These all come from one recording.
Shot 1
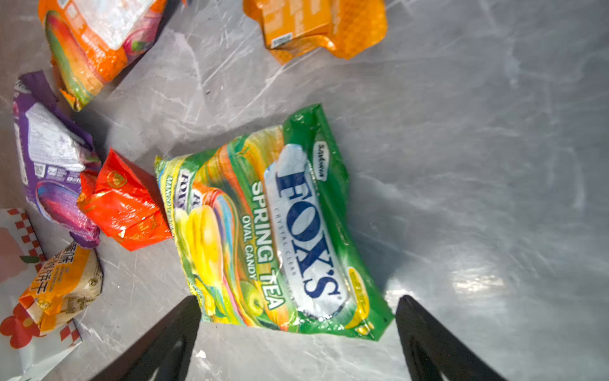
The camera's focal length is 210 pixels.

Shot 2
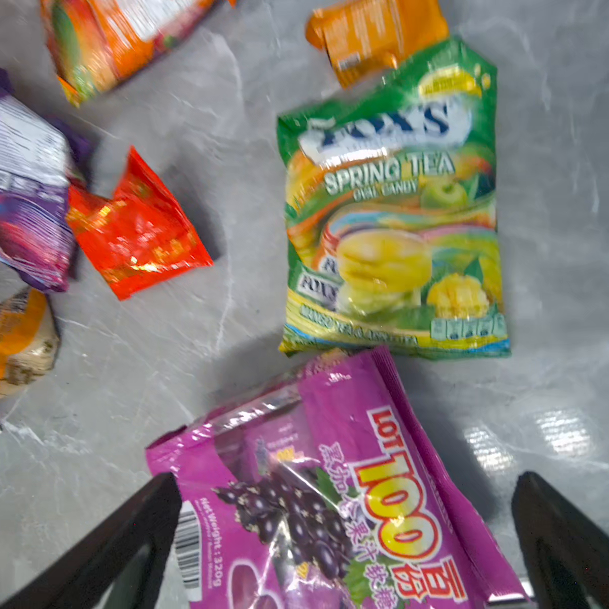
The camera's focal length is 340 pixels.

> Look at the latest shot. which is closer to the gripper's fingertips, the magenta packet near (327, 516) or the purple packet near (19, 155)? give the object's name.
The magenta packet.
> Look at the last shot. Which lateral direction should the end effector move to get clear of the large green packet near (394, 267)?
Left.
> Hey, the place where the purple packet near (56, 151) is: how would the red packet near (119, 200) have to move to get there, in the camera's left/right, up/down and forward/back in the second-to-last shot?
90 millimeters to the left, 41 millimeters up and 36 millimeters forward.
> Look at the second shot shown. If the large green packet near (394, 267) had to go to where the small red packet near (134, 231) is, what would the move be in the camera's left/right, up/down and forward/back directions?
167 millimeters to the left, 26 millimeters up and 45 millimeters forward.
